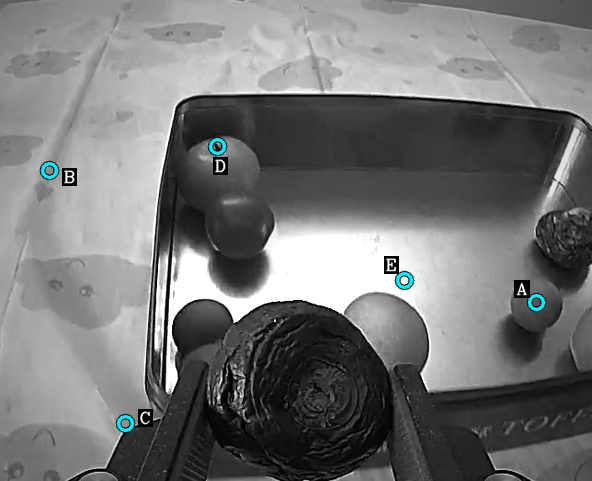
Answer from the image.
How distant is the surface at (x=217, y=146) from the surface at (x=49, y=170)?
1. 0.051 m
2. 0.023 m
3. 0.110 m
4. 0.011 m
3
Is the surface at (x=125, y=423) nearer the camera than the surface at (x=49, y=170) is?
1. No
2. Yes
2
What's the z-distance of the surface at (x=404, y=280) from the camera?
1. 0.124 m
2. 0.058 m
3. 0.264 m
3
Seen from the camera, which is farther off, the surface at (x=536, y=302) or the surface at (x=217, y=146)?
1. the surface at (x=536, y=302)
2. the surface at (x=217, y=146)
2
